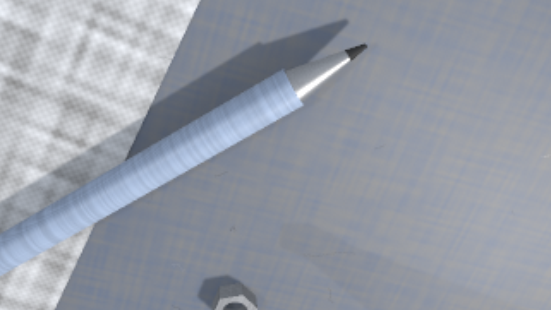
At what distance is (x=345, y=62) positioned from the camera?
19.7cm

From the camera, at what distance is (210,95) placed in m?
0.21

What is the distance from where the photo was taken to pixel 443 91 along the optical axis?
213mm

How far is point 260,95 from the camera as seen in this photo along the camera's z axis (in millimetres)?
196

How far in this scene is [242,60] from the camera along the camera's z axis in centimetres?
20.2

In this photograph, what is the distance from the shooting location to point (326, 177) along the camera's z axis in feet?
0.73

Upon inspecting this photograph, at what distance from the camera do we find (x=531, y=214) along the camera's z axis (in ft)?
0.77

